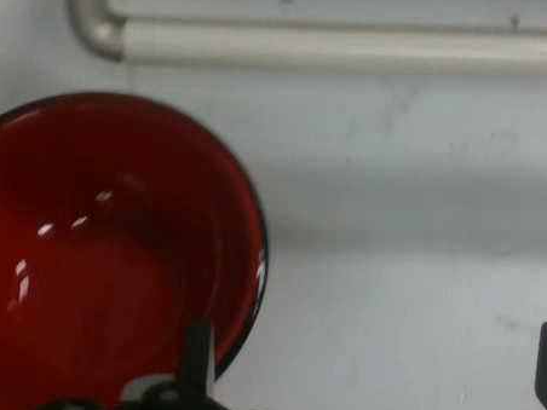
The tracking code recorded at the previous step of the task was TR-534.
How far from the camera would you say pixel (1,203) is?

About 341 mm from the camera.

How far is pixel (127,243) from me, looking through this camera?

The depth is 363 mm.

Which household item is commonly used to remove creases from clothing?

A clothes iron

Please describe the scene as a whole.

A shiny red, dark-rimmed bowl sits on the left side of a whitish, slightly marked surface. A pale metallic bar with a curved end runs across the top. Dark parts, probably the gripper's fingers, appear at the bottom and at the right edge.

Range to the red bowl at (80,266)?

Depth: 358 mm.

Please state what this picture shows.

The picture shows a glossy red bowl with a dark rim resting on a pale surface, with a metallic bar running along the top of the view.

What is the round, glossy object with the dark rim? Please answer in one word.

Bowl

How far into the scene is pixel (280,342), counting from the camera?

352 mm from the camera.

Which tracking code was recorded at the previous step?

The tracking code recorded was TR-534.

